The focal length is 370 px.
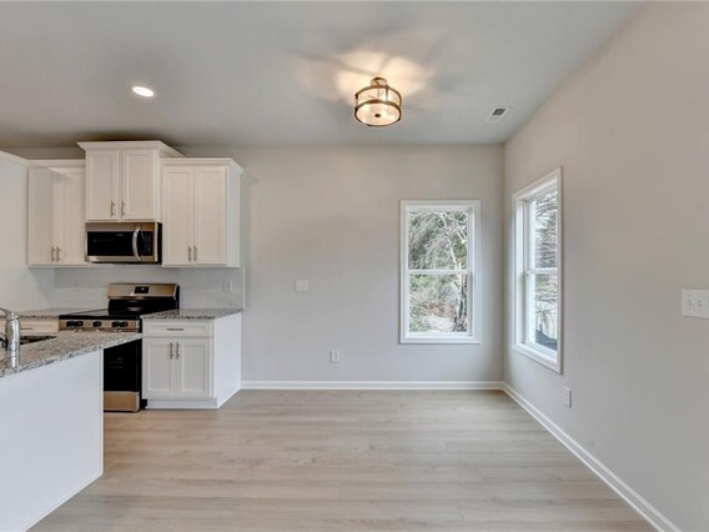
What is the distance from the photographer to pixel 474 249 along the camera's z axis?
4.08 metres

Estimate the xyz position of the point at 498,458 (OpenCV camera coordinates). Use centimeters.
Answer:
(98, 131, 255)

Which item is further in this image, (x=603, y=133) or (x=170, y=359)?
(x=170, y=359)

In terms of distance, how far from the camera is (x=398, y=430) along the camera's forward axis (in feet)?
9.74

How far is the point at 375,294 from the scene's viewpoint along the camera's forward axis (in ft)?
13.2

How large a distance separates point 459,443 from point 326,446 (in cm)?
99

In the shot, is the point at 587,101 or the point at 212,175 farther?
the point at 212,175

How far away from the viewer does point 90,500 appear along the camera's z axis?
6.50ft

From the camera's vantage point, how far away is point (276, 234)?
400 cm

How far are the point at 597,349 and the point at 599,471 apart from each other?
0.75 meters

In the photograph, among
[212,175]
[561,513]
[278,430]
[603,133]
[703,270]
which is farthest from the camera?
[212,175]

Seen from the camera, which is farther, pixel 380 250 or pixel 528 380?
pixel 380 250

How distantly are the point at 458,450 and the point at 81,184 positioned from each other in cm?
423

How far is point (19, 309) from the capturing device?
11.6 feet

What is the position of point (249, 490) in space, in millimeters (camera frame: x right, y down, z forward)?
(-621, 1313, 2118)

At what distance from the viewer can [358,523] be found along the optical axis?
1863 mm

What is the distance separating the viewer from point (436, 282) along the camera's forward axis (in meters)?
4.17

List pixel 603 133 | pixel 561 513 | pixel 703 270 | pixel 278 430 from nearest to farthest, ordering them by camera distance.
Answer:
1. pixel 703 270
2. pixel 561 513
3. pixel 603 133
4. pixel 278 430

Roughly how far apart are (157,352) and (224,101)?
2.31 meters

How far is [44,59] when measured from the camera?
232cm

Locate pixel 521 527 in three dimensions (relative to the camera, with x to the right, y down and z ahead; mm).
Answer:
(831, 1311, 1879)

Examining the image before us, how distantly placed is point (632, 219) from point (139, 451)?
3.49 metres

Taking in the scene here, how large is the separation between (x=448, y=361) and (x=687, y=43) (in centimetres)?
312
